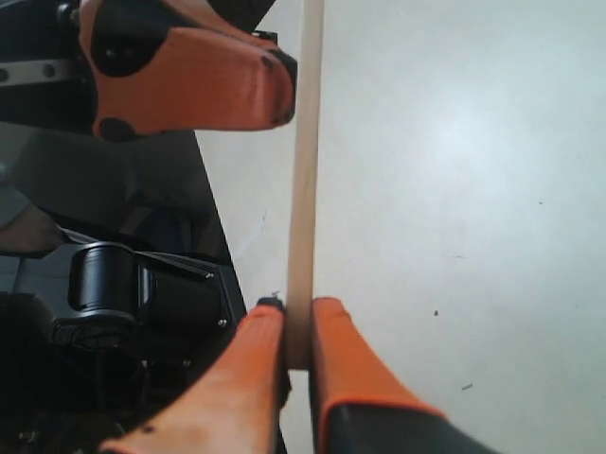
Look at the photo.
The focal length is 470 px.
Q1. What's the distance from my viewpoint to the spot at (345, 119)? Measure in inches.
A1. 21.3 inches

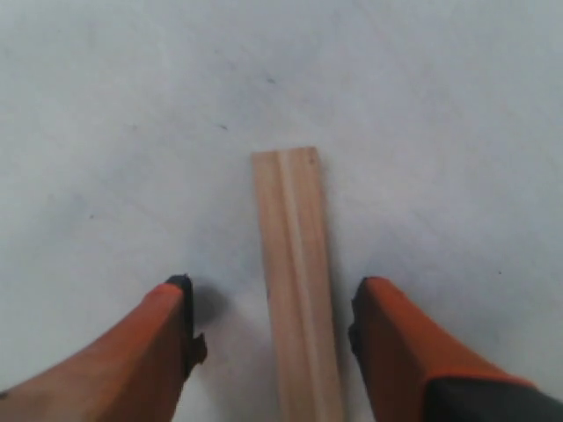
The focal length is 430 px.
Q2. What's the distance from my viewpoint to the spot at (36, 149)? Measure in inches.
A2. 5.0 inches

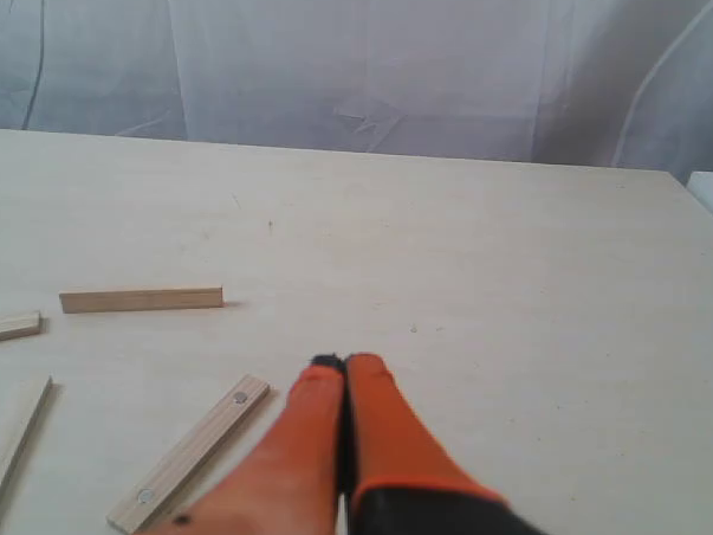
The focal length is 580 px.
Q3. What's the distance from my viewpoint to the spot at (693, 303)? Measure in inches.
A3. 18.4 inches

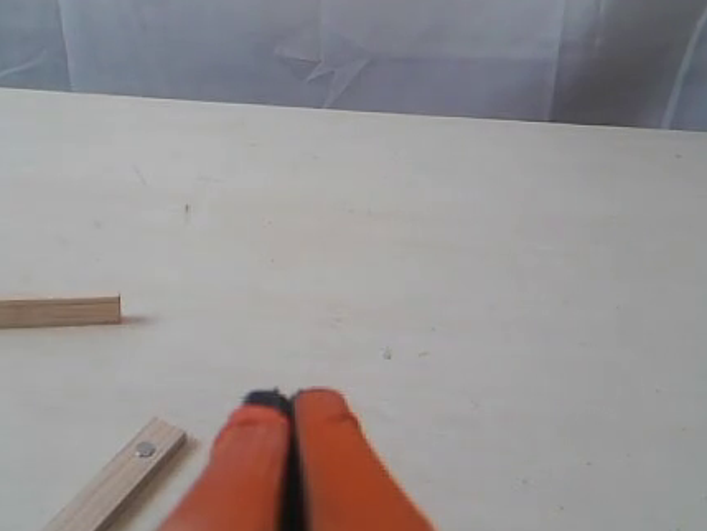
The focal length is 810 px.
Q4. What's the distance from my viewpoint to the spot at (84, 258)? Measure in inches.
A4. 18.5 inches

